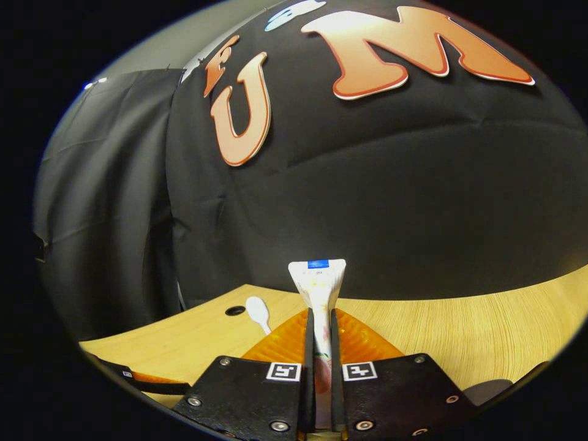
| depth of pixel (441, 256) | 19.1 centimeters. |
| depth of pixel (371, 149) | 21.5 centimeters. |
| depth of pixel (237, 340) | 25.0 centimeters. |
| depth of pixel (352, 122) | 21.8 centimeters. |
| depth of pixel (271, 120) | 31.1 centimeters. |
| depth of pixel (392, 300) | 26.2 centimeters. |
